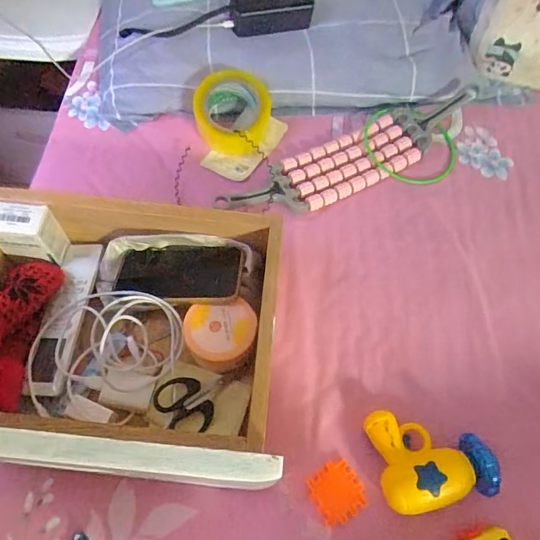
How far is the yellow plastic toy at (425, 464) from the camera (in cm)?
46.6
